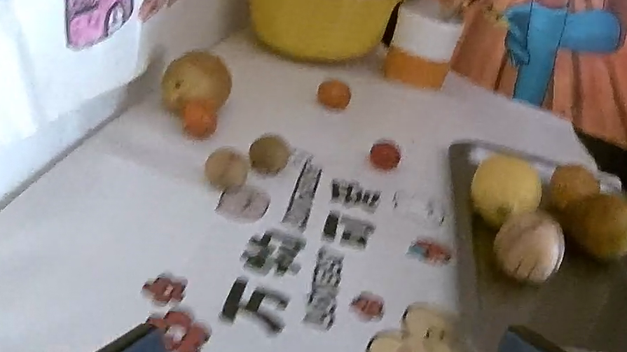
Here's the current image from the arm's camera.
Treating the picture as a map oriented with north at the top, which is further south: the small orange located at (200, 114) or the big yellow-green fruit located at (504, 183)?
the big yellow-green fruit
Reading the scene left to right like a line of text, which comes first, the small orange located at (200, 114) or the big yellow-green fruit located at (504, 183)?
the small orange
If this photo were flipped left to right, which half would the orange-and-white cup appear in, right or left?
left
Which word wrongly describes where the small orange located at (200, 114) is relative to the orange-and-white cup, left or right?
right
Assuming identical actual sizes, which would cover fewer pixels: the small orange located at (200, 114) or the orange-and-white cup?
the orange-and-white cup
